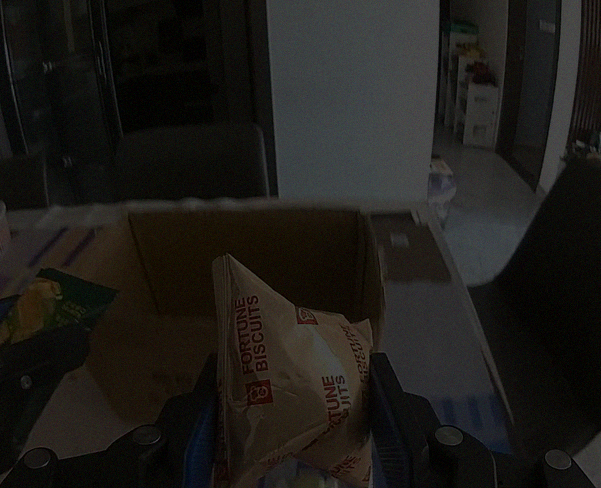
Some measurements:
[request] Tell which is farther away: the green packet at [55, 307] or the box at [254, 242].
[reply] box
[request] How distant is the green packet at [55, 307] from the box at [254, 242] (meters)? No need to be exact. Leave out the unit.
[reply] 0.2
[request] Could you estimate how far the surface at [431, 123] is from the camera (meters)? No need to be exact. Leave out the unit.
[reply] 1.3
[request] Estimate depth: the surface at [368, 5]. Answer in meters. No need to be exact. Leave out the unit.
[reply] 1.1
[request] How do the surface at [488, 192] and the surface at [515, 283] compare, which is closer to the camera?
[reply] surface at [515, 283]
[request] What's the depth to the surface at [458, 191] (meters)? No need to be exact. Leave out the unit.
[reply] 2.5
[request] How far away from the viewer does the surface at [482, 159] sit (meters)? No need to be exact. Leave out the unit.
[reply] 3.0
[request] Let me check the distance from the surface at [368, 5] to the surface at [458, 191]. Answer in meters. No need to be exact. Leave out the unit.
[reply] 1.7
